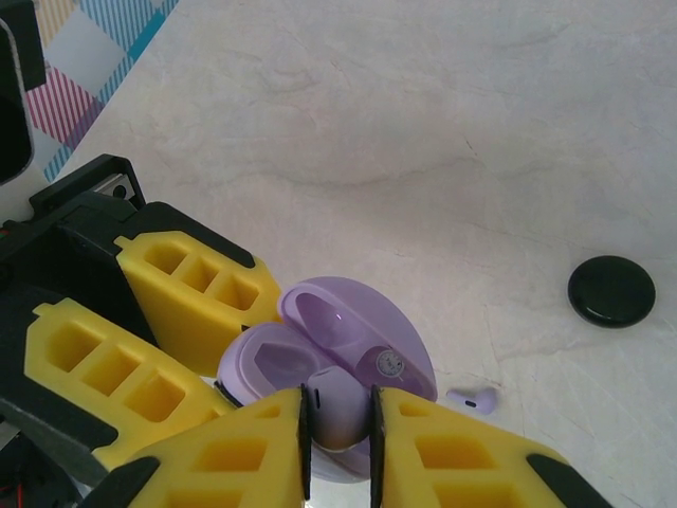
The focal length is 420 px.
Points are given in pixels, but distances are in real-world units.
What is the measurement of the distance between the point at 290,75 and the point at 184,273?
1.363 feet

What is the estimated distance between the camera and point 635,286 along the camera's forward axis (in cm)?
26.7

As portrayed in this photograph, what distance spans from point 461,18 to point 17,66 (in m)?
0.43

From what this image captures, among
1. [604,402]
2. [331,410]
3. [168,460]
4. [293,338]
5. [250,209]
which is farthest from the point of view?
[250,209]

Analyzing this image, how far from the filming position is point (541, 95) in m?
0.35

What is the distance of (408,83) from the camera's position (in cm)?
41.1

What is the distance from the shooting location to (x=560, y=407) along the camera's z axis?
0.28 metres

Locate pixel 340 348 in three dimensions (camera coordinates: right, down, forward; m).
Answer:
(0.002, 0.024, 0.107)

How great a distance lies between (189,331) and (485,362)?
24.2 cm

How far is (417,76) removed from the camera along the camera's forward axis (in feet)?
1.34

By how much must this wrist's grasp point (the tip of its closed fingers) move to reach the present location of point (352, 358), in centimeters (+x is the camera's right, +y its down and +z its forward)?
(0.3, -0.9, 1.4)

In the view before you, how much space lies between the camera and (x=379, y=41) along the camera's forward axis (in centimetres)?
44.3

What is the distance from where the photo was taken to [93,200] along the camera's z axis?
0.13m

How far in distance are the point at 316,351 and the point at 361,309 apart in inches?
0.65

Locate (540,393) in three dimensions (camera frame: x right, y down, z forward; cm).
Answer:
(14.2, 9.4, 28.3)

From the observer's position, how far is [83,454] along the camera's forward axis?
8.8 centimetres

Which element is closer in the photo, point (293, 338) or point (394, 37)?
point (293, 338)

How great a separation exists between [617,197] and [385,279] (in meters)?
0.18

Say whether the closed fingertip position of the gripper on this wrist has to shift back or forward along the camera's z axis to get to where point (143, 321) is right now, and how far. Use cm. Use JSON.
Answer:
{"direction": "forward", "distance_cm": 4.0}

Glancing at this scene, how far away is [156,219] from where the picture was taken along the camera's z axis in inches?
5.04

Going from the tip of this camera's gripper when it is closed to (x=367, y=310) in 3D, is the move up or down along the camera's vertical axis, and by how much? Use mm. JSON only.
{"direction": "up", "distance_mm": 22}

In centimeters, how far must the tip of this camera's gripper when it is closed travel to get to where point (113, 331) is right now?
5.8

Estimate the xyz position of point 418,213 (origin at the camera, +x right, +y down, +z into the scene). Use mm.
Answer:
(74, -37, 361)

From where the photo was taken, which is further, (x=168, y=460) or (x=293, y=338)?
(x=293, y=338)

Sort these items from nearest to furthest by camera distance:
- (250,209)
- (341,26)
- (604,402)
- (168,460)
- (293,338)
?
(168,460) < (293,338) < (604,402) < (250,209) < (341,26)

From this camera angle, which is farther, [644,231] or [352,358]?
[644,231]

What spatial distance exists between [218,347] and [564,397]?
0.829 ft
